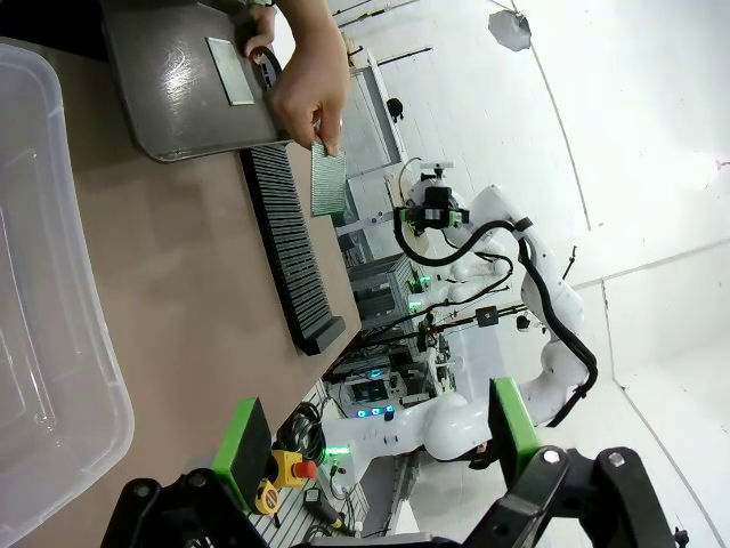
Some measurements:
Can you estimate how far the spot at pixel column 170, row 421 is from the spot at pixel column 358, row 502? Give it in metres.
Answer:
0.91 meters.
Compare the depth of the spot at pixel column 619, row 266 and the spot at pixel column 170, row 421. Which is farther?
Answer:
The spot at pixel column 619, row 266.
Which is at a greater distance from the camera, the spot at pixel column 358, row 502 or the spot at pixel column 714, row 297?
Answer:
The spot at pixel column 714, row 297.
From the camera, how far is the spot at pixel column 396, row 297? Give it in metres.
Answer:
2.72 meters.
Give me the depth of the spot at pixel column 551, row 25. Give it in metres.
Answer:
3.38 meters.
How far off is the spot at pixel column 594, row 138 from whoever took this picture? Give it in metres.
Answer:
3.59 meters.
